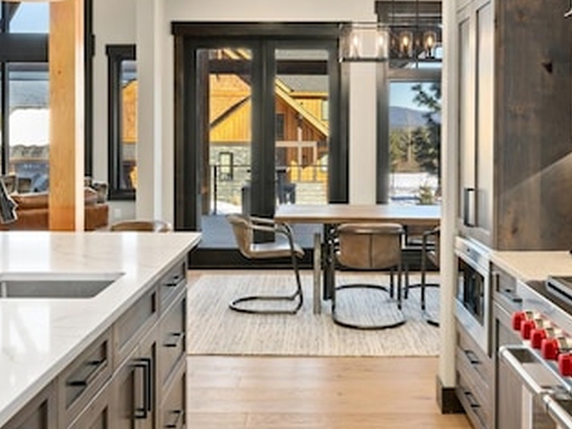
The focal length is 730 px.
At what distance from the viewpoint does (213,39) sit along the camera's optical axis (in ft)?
25.0

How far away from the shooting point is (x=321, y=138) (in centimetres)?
771

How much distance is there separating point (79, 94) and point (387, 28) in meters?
2.46

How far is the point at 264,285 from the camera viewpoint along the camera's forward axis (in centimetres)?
689

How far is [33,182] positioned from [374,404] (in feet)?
23.6

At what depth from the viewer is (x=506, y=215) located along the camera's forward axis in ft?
9.25

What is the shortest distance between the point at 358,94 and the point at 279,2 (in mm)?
1263

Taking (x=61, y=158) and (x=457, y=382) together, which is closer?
(x=457, y=382)

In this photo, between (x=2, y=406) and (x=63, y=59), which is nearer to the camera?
(x=2, y=406)

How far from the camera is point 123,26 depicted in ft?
30.9

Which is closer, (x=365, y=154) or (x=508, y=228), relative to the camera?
(x=508, y=228)

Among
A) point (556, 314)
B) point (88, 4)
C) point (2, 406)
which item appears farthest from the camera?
point (88, 4)

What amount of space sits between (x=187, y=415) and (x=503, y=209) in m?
1.81

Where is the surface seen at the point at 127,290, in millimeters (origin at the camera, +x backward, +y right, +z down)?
(-2201, -462, 219)

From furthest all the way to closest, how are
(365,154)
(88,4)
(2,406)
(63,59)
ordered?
(88,4) > (365,154) > (63,59) > (2,406)

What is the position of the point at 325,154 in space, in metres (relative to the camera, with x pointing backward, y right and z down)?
(-7.73, 0.42, -0.64)

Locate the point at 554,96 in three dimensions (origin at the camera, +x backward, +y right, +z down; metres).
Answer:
(-2.80, 1.06, -0.47)

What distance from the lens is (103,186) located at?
29.2 feet

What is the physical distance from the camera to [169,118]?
769 cm

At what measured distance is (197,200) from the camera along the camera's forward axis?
25.6 ft

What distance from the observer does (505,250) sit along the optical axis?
2.82m

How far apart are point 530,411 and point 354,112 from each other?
18.5 ft

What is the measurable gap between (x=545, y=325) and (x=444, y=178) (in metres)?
1.67
